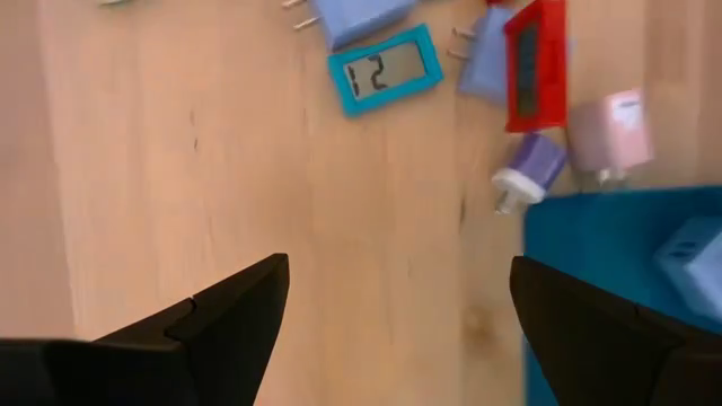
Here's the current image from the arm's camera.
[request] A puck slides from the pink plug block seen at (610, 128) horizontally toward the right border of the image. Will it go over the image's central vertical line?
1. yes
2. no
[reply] 2.
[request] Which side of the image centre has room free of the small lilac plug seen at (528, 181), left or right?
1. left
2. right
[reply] 1.
